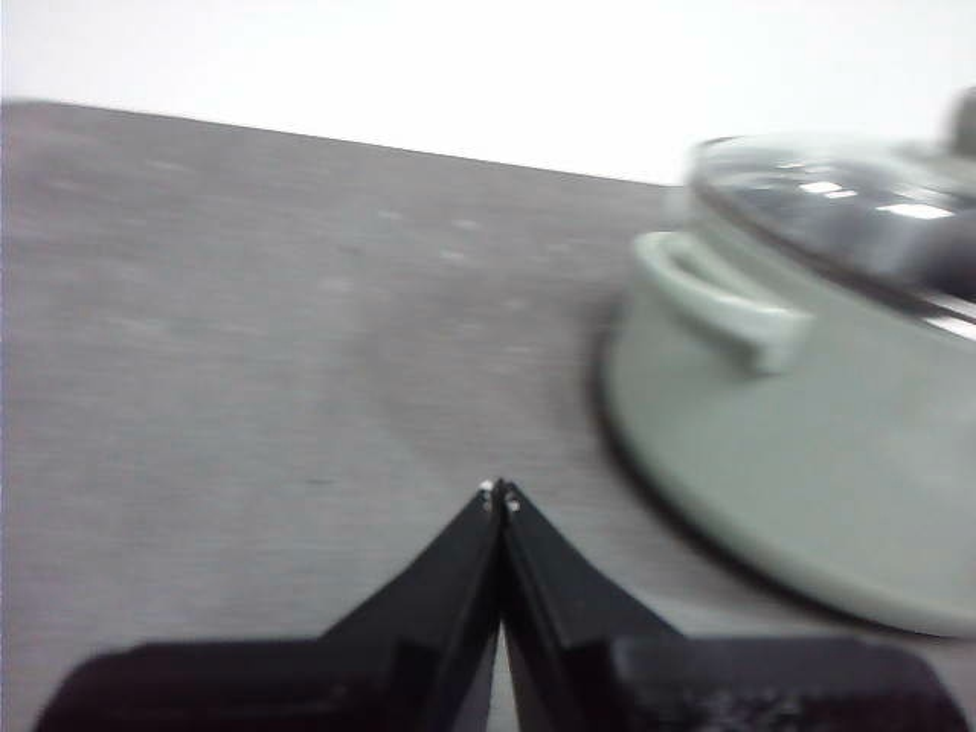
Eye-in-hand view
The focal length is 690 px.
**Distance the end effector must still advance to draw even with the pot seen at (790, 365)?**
116 mm

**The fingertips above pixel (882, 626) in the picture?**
yes

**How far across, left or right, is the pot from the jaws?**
right 103 mm

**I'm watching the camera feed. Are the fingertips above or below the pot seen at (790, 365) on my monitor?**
below

